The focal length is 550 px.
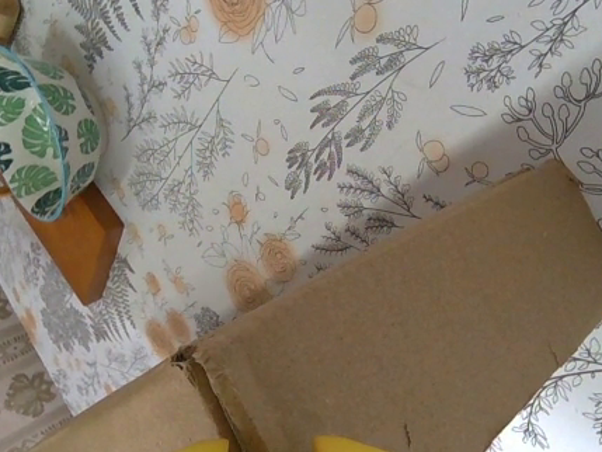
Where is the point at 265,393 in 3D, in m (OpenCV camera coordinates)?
(-0.006, 0.030, 0.095)

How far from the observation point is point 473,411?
0.13 meters

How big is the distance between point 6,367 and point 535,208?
0.80 m

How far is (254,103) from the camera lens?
0.936 ft

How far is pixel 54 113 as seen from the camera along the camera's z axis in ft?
1.09

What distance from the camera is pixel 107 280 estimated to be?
1.573 feet

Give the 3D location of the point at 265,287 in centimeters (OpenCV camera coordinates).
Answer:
(-2.2, 3.7, 32.9)

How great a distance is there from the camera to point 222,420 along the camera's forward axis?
0.302ft

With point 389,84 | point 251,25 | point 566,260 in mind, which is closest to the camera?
point 566,260

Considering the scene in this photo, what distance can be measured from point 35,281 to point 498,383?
23.77 inches

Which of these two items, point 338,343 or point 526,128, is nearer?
point 338,343

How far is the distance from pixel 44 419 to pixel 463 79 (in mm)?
769

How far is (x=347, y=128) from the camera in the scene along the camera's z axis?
25.1 cm

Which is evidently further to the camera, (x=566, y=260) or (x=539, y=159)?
(x=539, y=159)

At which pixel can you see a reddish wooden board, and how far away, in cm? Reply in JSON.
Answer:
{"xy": [87, 250], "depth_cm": 44.5}

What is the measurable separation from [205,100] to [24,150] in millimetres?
195

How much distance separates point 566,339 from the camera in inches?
6.36

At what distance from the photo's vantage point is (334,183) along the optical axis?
267 mm
